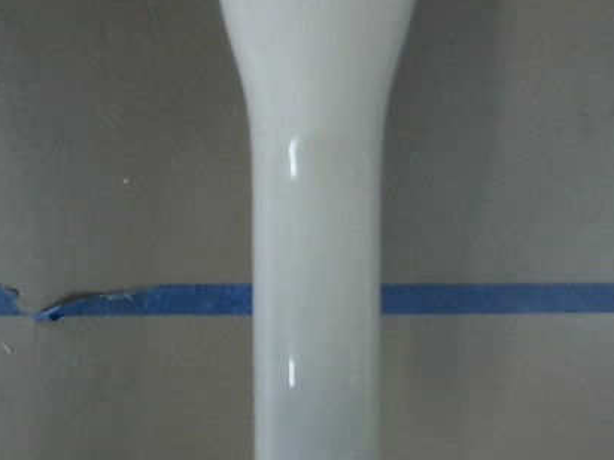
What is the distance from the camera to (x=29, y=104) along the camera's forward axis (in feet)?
0.568

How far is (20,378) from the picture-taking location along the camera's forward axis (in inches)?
7.82

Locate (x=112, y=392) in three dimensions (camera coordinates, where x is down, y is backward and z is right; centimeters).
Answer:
(4.9, -20.4, -5.9)

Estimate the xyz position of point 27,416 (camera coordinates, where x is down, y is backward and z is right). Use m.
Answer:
(0.057, -0.203, -0.085)

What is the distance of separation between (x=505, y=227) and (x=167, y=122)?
0.100 metres

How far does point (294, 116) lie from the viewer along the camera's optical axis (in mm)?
133

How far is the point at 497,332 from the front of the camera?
0.701 ft

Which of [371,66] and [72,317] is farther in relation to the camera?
[72,317]

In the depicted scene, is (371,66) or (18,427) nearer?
(371,66)

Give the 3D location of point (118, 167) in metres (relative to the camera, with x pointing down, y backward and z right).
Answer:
(-0.017, -0.182, -0.050)

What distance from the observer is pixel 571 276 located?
211 mm

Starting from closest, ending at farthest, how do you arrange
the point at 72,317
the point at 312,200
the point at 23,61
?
the point at 312,200
the point at 23,61
the point at 72,317

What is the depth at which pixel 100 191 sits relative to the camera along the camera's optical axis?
0.600 feet

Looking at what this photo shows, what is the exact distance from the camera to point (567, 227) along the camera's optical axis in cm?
20.5

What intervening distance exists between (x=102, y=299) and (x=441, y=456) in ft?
0.398

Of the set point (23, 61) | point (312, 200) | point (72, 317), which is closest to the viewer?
point (312, 200)

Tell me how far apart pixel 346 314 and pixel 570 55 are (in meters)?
0.102

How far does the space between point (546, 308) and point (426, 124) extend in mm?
71

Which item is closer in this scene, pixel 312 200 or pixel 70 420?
pixel 312 200

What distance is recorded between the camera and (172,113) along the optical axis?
179 mm

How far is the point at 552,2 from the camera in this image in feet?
0.596

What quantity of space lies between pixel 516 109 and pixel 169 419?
0.136 m
